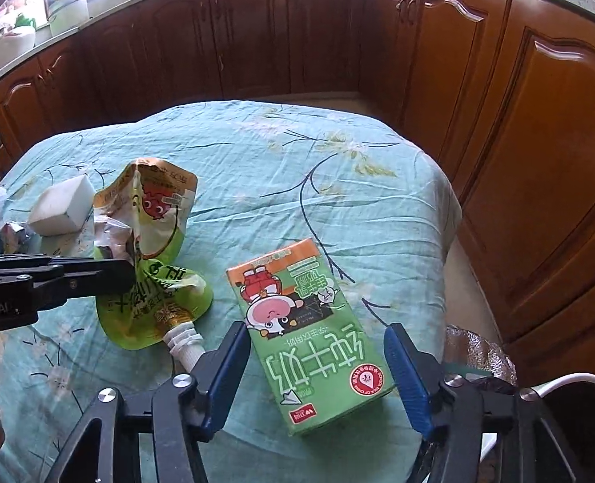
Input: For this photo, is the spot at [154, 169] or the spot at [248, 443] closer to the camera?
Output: the spot at [248, 443]
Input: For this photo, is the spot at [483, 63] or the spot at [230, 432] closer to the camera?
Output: the spot at [230, 432]
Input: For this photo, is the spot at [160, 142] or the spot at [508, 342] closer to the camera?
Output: the spot at [160, 142]
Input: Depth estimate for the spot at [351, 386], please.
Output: 91 millimetres
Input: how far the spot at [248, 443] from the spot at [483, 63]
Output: 745 millimetres
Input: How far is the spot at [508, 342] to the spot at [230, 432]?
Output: 664 millimetres
